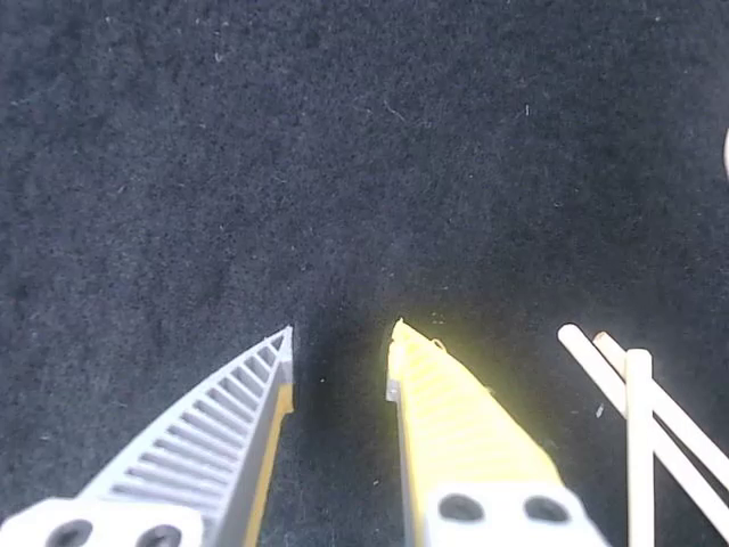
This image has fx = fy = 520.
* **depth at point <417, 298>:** 137 mm
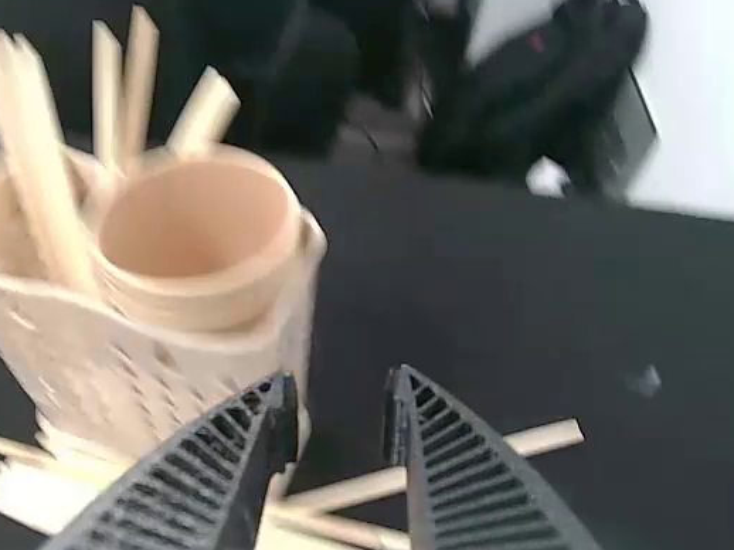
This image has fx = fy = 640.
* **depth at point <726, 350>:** 401 mm
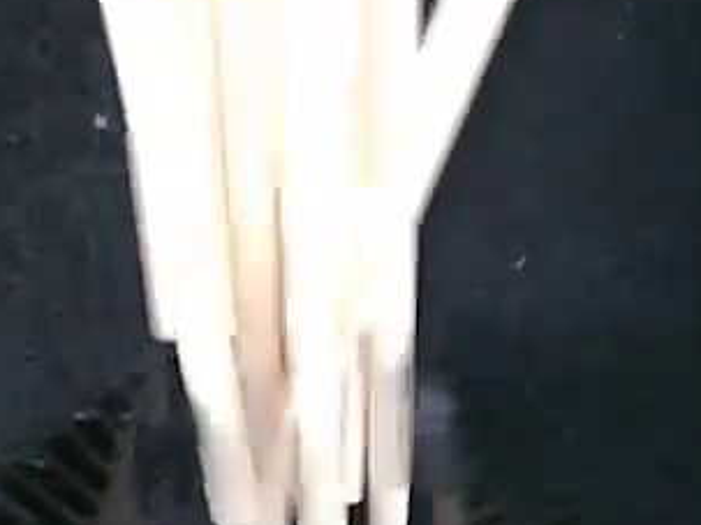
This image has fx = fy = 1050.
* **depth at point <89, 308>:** 127 mm
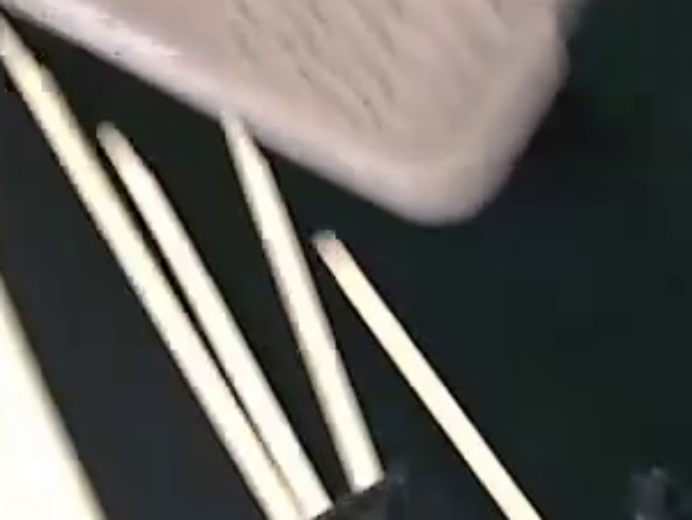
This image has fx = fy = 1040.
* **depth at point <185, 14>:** 236 mm
